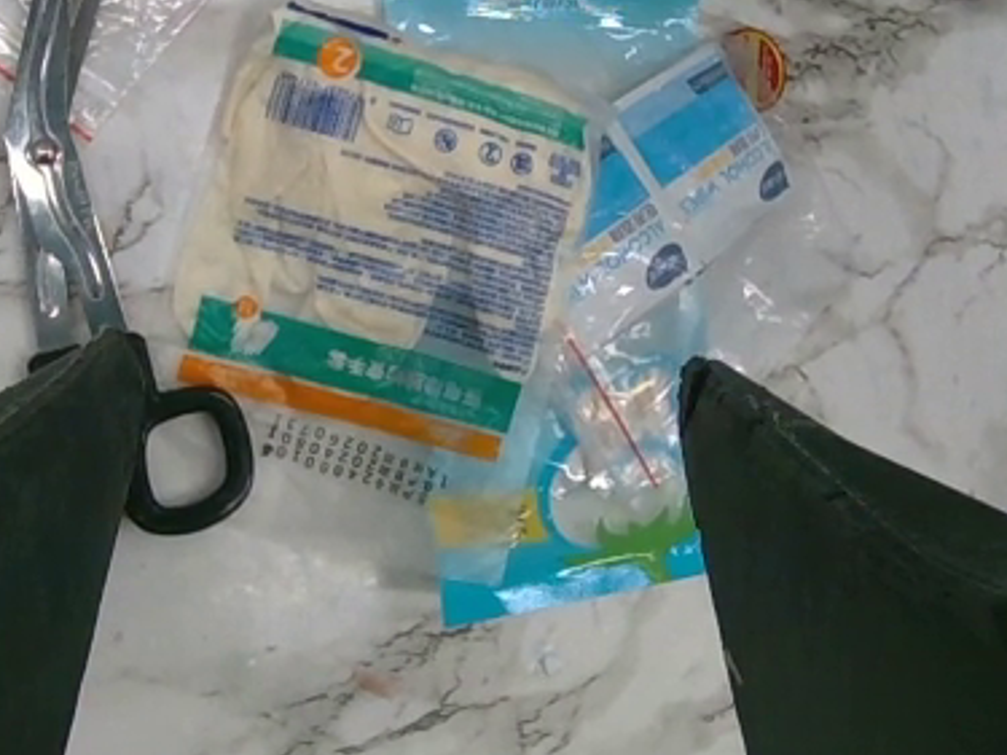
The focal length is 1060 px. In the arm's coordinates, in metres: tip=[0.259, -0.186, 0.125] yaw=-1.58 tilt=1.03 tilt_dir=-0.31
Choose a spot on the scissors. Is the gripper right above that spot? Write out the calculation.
Scissors: pixel (73, 294)
Going straight down, the gripper lands at: (210, 370)
Offset right in the image ≈ -0.031 m
Offset up in the image ≈ 0.018 m
Image right, in the arm's axes = (cos(yaw), sin(yaw)) = (cos(-1.58), sin(-1.58)) = (-0.009, -1.000)
Image up, in the arm's axes = (-sin(yaw), cos(yaw)) = (1.000, -0.009)
Move = offset right × image right + offset up × image up = -0.031 × (-0.009, -1.000) + 0.018 × (1.000, -0.009) = (0.018, 0.031) m
Goal = tip + move = (0.259, -0.186) + (0.018, 0.031) = (0.277, -0.155) m
Length of the move = √(0.018² + 0.031²) = 0.036 m
Lined up (within 0.02 m)? 0.036 ≥ 0.02, so no
